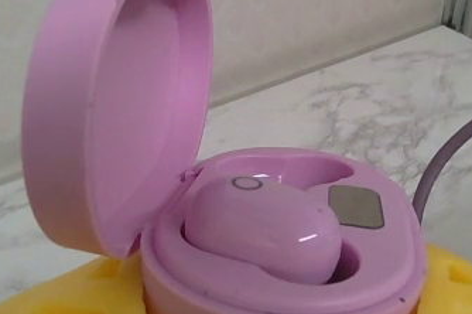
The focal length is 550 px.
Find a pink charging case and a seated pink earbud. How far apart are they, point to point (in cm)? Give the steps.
Pink charging case: pixel (116, 95), depth ≈ 8.4 cm
Seated pink earbud: pixel (270, 225), depth ≈ 6.8 cm
Offset across the image ≈ 2.9 cm
Depth offset = 8.4 − 6.8 = 1.6 cm
Total distance = √(offset across the image² + depth offset²) = √(2.9² + 1.6²) = 3.3 cm
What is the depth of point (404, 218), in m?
0.083
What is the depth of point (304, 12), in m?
0.742
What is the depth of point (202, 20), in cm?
10.2
